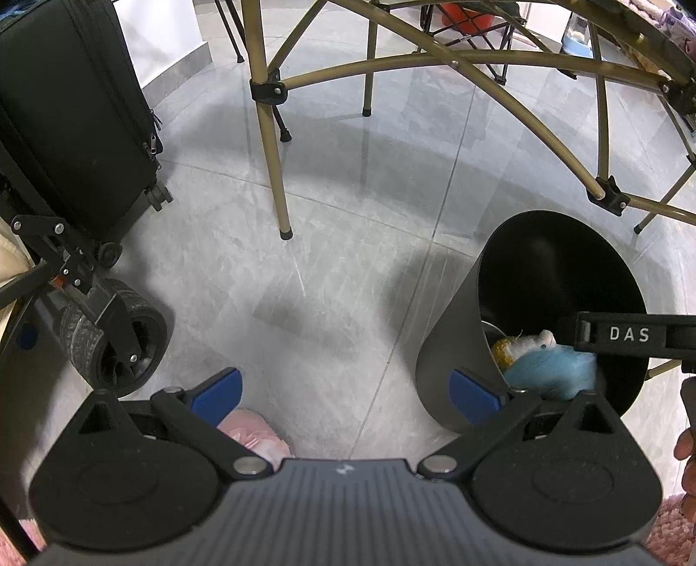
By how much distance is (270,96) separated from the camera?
1.027 ft

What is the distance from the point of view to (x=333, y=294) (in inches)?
21.41

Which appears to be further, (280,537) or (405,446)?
(405,446)

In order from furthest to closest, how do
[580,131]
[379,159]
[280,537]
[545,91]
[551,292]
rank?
1. [545,91]
2. [580,131]
3. [379,159]
4. [551,292]
5. [280,537]

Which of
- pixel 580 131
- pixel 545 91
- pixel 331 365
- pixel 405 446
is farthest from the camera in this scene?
pixel 545 91

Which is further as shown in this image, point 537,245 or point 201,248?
point 201,248

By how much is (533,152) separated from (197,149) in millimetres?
892

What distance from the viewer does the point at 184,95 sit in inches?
33.17

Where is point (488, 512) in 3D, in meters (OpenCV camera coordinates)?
(0.025, 0.038, 0.043)

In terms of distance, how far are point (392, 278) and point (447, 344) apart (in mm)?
261

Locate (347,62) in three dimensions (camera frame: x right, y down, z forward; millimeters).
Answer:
(3, -775, 902)

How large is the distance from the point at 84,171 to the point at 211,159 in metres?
0.342

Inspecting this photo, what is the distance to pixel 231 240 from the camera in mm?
588

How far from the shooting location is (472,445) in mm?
66

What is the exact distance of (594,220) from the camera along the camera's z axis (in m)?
0.637

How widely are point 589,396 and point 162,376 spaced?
0.569 metres

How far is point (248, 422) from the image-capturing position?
1.320 feet

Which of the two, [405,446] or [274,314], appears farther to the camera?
[274,314]

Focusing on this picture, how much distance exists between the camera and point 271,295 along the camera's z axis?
541 millimetres

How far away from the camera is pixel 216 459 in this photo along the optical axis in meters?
0.060

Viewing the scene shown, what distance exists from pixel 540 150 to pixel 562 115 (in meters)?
0.345

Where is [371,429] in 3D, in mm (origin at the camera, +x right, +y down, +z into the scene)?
(37, 204, 452)

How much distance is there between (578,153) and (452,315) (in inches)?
34.93
